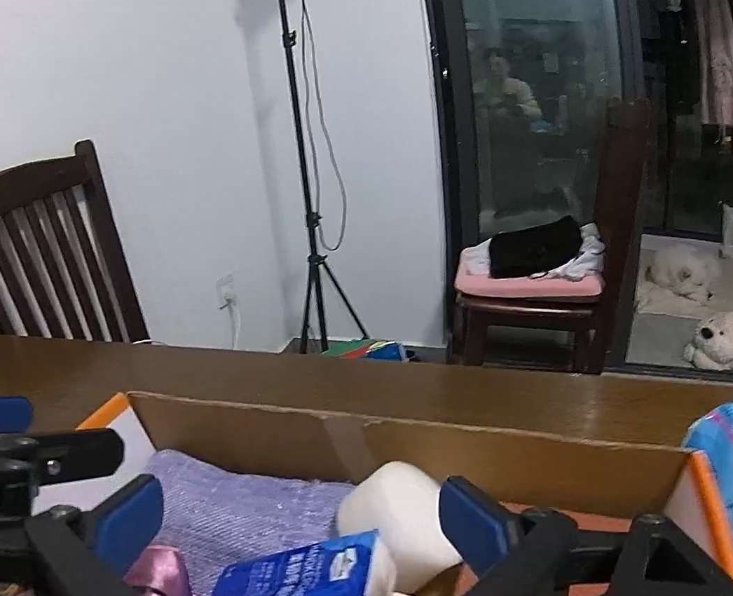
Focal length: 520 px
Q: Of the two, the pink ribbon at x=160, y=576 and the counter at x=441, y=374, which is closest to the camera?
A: pink ribbon
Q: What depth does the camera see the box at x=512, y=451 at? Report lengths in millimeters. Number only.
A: 237
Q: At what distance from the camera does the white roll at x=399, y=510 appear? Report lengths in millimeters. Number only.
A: 216
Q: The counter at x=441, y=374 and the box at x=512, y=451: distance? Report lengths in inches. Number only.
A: 7.0
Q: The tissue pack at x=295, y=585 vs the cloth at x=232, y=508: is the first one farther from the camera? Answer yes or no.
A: No
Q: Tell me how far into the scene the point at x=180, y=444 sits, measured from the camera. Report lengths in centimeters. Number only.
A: 29.0
